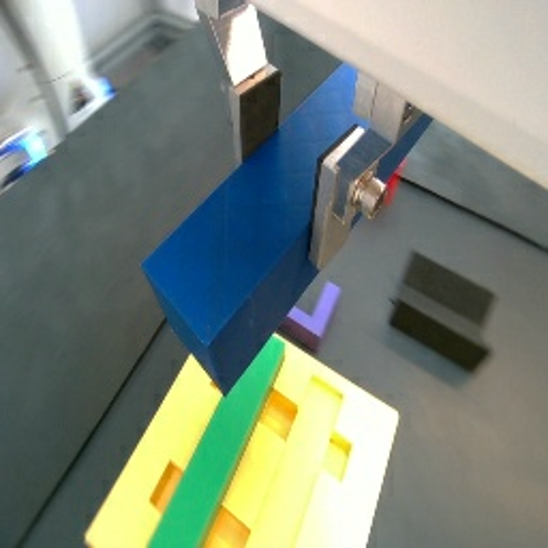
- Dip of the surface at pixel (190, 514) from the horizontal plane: 1°
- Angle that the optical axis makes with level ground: 53°
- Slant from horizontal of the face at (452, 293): 51°
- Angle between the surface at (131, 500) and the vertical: 89°
